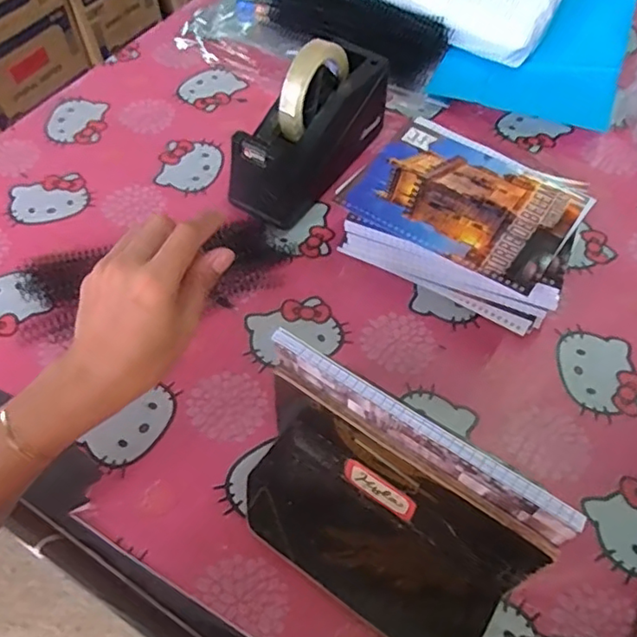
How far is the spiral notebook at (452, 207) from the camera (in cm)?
55.5
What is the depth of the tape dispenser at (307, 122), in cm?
60.7
